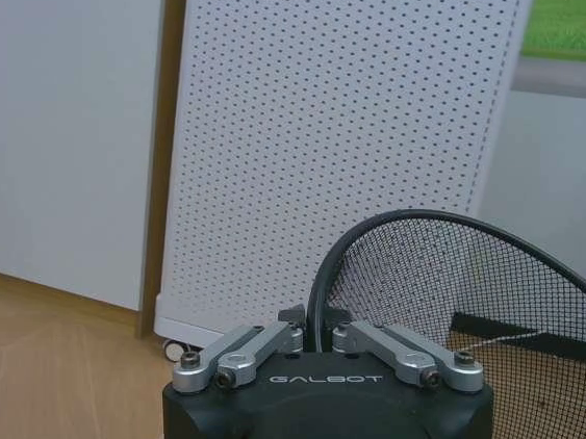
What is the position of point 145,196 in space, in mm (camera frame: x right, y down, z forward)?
(-298, -47, 823)

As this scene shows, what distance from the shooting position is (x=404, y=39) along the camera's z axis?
64.4cm

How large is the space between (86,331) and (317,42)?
768mm

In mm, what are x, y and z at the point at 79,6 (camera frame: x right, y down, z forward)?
(-406, -405, 775)

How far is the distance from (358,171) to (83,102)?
1.840 ft

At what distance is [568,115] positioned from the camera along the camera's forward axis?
1043mm

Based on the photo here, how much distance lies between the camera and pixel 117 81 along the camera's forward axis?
0.787 meters

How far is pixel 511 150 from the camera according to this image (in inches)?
43.03

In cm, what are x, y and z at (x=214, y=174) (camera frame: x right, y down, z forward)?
(-14.7, -8.4, 76.8)

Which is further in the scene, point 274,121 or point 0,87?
point 0,87

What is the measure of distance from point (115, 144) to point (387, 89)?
20.97 inches

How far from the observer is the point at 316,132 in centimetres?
70.5

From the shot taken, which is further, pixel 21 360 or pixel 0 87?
pixel 0 87

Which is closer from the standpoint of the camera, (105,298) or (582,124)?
(105,298)

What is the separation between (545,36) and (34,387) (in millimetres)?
1323

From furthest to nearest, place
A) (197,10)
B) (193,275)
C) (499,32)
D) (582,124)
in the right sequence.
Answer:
(582,124), (193,275), (197,10), (499,32)

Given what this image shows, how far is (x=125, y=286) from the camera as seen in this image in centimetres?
87.4

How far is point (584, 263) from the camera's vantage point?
109.5cm

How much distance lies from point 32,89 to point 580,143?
1.292 m

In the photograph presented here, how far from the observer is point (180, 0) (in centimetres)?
78.0

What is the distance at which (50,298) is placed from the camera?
97.8 centimetres

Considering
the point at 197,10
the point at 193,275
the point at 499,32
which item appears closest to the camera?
the point at 499,32

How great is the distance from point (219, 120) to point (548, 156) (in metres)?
0.870
